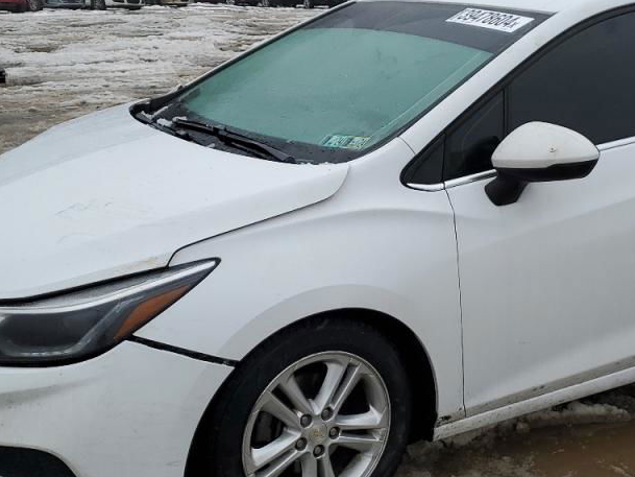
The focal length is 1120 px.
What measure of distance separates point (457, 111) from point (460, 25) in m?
0.57

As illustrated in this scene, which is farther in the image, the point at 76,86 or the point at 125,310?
the point at 76,86

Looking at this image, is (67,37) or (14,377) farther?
(67,37)

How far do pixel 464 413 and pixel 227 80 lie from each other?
1.68m

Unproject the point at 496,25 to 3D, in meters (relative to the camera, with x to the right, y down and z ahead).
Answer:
(0.60, -0.71, 3.79)

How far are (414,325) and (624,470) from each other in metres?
1.07

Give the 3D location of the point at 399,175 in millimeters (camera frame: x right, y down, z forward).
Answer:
(245, -185, 3333)

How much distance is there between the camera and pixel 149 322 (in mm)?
2901

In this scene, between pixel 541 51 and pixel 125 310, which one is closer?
pixel 125 310

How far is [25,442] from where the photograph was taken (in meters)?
2.90

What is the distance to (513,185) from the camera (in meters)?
3.39

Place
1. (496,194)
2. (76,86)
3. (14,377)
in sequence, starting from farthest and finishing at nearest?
(76,86)
(496,194)
(14,377)

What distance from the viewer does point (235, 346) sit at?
2.96m

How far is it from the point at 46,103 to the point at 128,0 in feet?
83.8

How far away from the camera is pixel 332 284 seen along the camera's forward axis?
10.1 ft

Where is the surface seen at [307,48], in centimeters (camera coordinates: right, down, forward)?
(-4, -72, 432)

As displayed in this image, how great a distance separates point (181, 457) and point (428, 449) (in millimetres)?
1215

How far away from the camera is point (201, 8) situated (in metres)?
39.7

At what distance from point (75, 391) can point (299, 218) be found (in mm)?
774

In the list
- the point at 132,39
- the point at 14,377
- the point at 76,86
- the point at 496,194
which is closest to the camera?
the point at 14,377

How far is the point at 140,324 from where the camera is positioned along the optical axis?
289cm

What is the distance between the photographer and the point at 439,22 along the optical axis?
3988mm

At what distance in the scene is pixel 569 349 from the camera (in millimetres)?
3623
